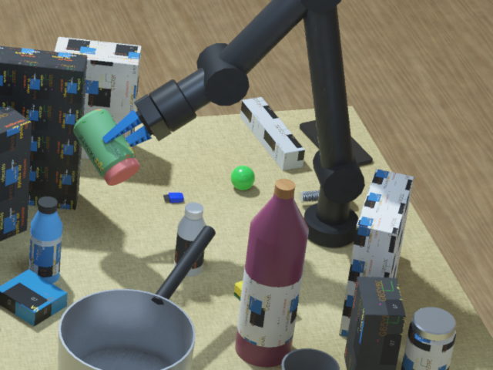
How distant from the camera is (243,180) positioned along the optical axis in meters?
3.258

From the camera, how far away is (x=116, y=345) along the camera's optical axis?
113.61 inches

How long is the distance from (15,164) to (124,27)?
2440mm

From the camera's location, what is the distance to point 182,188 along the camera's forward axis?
3271mm

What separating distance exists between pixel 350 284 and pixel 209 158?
0.534 meters

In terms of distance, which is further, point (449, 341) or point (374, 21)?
point (374, 21)

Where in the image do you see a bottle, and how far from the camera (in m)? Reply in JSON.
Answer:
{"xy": [46, 240], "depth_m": 2.960}

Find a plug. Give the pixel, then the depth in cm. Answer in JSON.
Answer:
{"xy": [174, 197], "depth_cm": 322.7}

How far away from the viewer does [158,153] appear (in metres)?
3.353

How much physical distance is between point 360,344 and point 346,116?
0.427 meters

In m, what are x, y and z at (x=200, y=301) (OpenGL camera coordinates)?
(-0.073, -0.185, -3.015)

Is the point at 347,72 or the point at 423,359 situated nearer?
the point at 423,359

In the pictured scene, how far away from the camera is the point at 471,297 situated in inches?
178.24

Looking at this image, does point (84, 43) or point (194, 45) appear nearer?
point (84, 43)

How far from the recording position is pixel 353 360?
9.368 feet

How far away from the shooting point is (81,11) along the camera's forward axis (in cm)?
547.8

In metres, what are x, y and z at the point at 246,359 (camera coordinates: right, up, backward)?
(-0.001, -0.268, -2.898)

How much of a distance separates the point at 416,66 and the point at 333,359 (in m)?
2.705

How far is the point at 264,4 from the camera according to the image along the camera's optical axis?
562.7 cm
